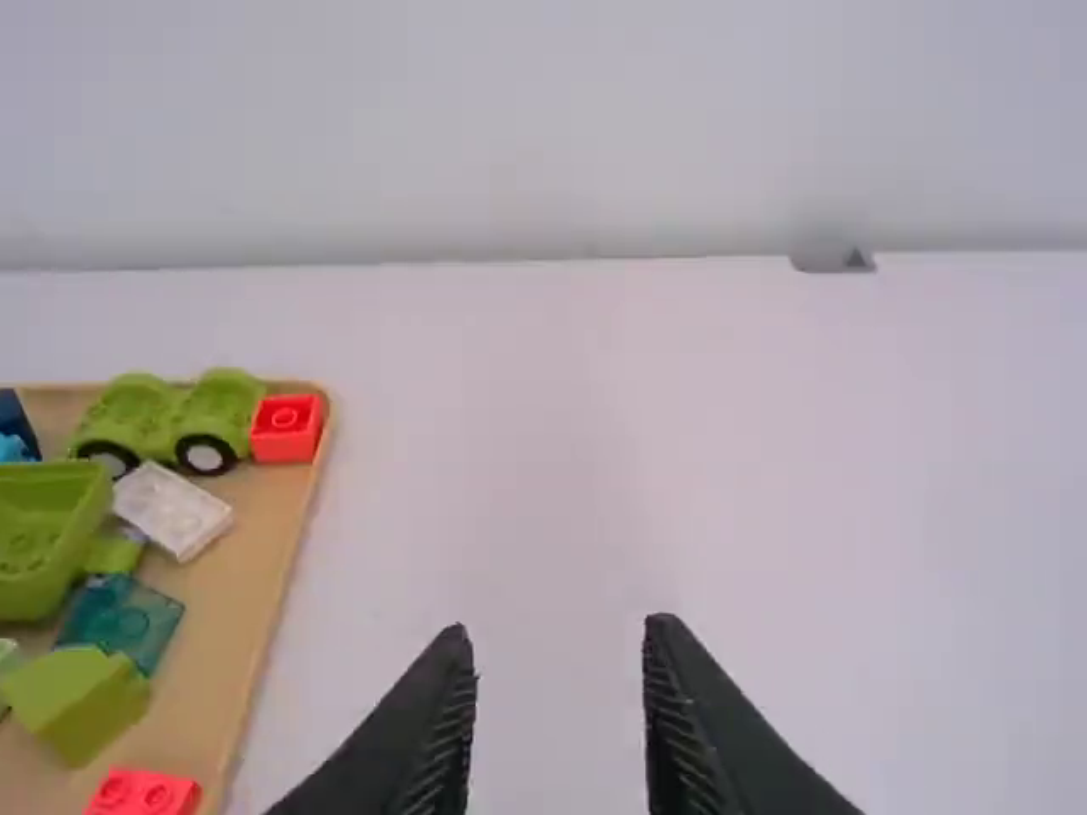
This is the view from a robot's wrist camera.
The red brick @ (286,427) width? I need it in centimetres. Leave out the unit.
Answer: 3.7
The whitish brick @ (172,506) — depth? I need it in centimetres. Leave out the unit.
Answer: 32.1
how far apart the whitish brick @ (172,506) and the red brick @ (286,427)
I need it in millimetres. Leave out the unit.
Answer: 66
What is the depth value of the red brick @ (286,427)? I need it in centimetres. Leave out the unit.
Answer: 35.4
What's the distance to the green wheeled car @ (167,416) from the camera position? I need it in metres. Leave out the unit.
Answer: 0.354
